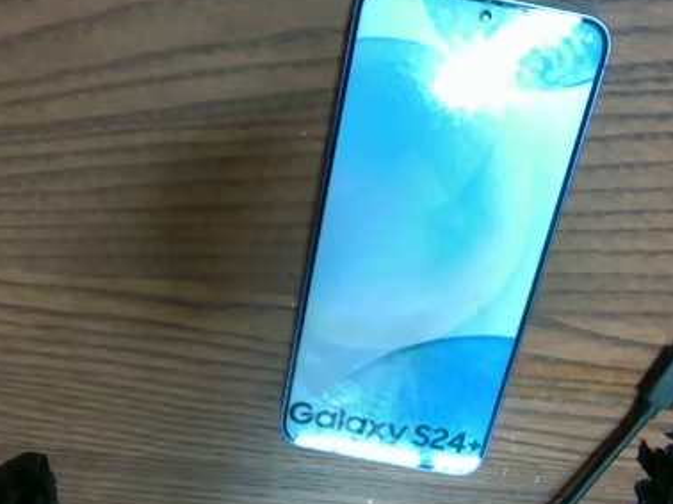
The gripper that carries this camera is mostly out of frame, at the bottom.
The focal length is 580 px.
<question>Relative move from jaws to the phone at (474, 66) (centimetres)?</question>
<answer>right by 4.1; up by 5.4; forward by 11.0</answer>
